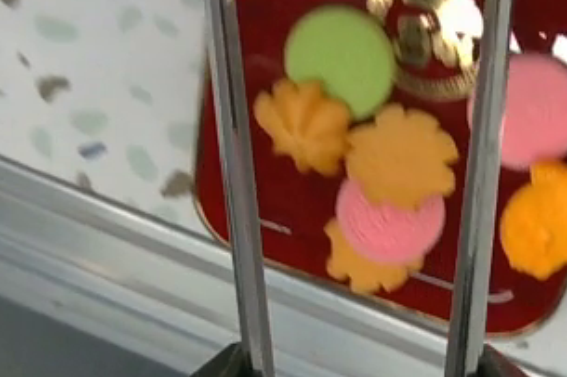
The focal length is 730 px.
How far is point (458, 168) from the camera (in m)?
0.299
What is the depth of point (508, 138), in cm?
28.4
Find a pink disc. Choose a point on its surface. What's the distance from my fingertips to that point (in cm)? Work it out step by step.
Where the fingertips would meet: at (361, 361), depth ~ 14.9 cm
Pink disc: at (393, 234), depth ~ 30.2 cm
Forward = object depth - fingertip depth = 30.2 - 14.9 = 15.3 cm
Right of the fingertips ~ 1.2 cm
Down from the fingertips ~ -3.4 cm
Distance = sqrt(forward**2 + right**2 + down**2) = sqrt(15.3**2 + 1.2**2 + (-3.4)**2) = 15.7 cm
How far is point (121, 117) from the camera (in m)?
0.342
